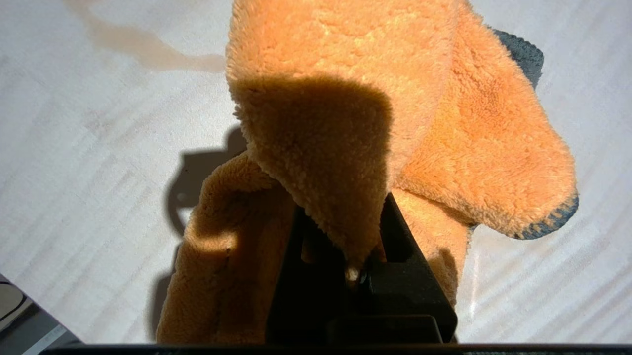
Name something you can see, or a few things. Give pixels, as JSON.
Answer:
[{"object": "cloth", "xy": [395, 113]}]

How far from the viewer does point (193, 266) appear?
4.10 inches

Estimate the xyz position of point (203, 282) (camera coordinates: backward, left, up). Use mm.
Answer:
(-104, 37, -34)

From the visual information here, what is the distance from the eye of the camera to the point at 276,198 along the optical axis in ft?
0.36

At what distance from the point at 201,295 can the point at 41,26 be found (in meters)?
0.13

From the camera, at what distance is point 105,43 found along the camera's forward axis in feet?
0.46

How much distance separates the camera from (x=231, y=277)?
10.8 centimetres

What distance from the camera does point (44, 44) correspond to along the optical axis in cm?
13.0

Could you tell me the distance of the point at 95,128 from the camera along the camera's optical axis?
0.15 metres

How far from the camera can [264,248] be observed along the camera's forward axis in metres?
0.11

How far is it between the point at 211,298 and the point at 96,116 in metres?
0.10

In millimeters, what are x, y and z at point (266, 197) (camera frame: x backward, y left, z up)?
(-110, 18, -7)

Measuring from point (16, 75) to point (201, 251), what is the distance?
112mm

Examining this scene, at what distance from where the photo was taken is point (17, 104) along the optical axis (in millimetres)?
133
